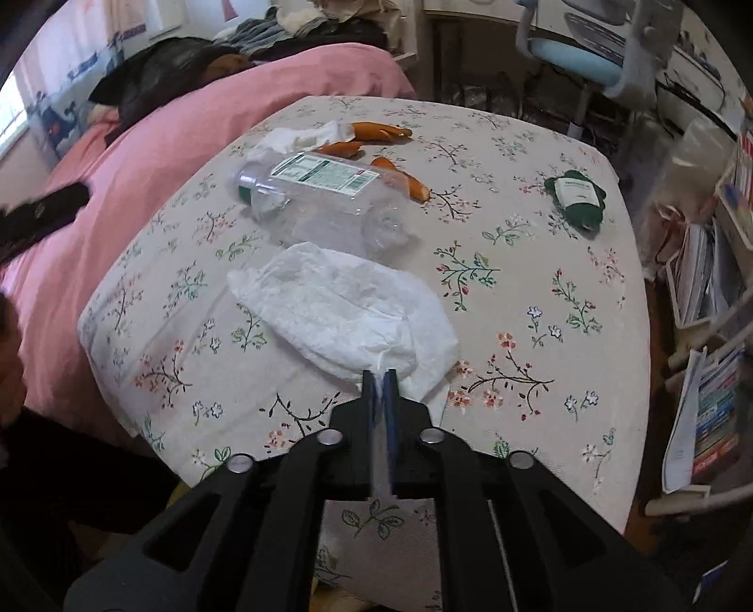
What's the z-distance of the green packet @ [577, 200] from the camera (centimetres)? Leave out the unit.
18.5

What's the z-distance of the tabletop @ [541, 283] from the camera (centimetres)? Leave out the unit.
17.2

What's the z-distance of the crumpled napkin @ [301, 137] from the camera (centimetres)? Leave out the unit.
25.6

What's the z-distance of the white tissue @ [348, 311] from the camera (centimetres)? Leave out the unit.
15.0

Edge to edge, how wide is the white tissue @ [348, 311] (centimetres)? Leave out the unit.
6.4

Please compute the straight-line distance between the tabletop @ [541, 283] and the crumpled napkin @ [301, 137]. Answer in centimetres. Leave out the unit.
26.0

